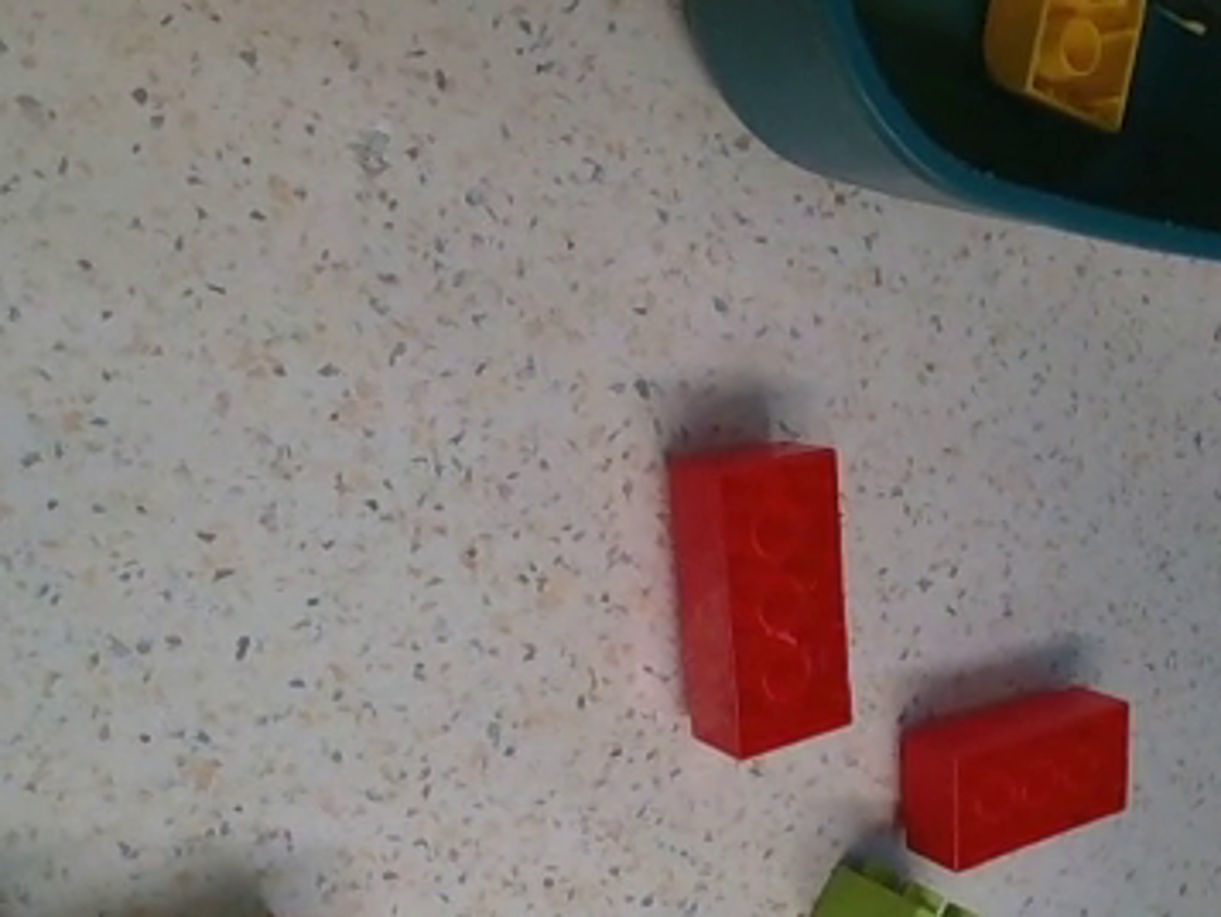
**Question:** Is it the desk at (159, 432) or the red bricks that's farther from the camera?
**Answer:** the red bricks

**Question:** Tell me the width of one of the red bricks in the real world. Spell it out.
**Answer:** four centimetres

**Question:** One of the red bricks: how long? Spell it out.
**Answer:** seven centimetres

